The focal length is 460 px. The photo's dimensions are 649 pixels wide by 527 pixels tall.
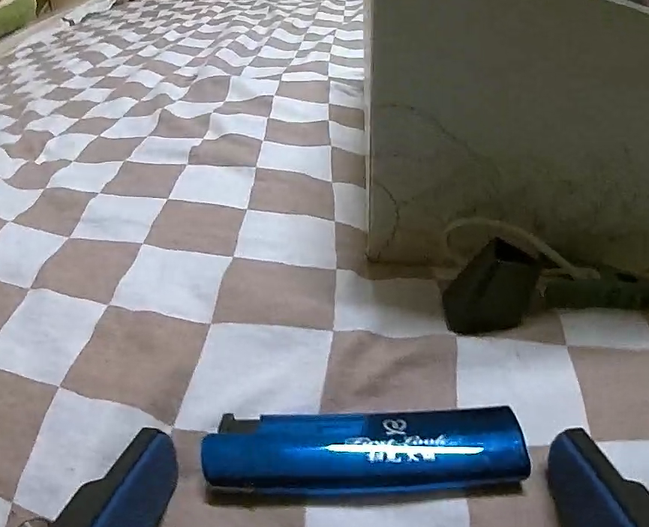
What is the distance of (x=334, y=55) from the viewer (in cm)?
42.4

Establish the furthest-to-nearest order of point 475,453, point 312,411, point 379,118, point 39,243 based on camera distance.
point 39,243
point 379,118
point 312,411
point 475,453

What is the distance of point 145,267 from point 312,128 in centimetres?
15.5

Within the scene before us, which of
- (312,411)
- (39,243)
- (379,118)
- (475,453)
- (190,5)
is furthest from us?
(190,5)

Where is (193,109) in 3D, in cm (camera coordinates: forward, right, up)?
(31.1, -9.5, 11.2)

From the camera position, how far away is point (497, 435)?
0.331 ft

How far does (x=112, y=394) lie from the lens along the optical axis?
119 mm

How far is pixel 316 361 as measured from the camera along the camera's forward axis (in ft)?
0.439

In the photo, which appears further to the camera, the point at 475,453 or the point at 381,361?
the point at 381,361

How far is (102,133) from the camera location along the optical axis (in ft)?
0.924

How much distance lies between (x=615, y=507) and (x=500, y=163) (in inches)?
4.64

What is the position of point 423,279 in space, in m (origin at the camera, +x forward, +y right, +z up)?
(0.170, 0.037, -0.006)

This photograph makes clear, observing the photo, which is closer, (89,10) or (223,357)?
(223,357)

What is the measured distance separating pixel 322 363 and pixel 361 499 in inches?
1.72

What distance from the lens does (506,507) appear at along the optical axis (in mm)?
95

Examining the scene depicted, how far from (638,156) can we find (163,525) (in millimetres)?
192

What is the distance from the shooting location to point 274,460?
0.324ft

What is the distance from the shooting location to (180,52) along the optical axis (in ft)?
1.504

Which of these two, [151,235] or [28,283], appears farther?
[151,235]

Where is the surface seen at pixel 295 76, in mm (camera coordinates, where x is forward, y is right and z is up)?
(367, -26, 158)

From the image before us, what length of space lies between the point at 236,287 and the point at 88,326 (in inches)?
2.12

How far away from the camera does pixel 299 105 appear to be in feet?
1.018

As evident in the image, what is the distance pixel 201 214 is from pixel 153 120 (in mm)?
142
